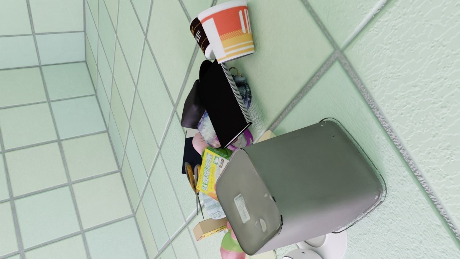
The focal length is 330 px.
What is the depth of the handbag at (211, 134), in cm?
94.4
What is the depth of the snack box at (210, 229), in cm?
111.1
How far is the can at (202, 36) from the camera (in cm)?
93.3
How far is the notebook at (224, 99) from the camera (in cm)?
88.3
